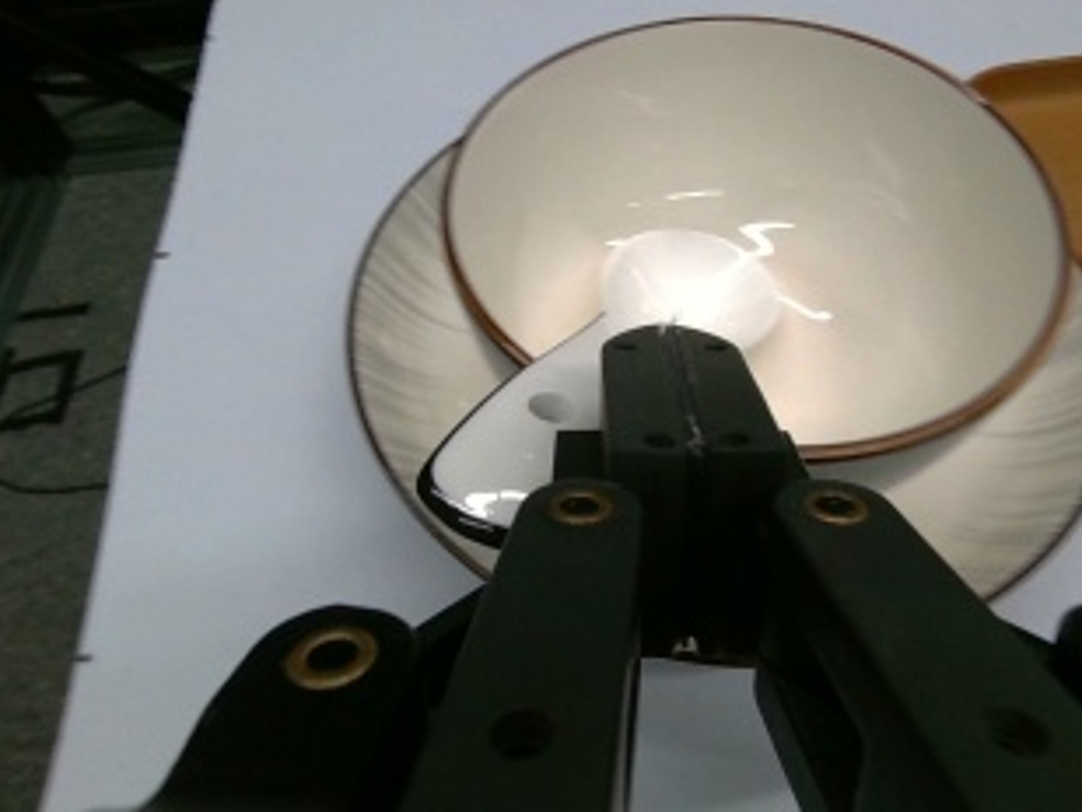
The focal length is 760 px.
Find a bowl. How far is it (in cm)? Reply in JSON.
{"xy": [765, 134], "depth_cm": 18.2}
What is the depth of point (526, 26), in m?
0.307
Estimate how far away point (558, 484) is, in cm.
8.0
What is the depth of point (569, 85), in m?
0.168
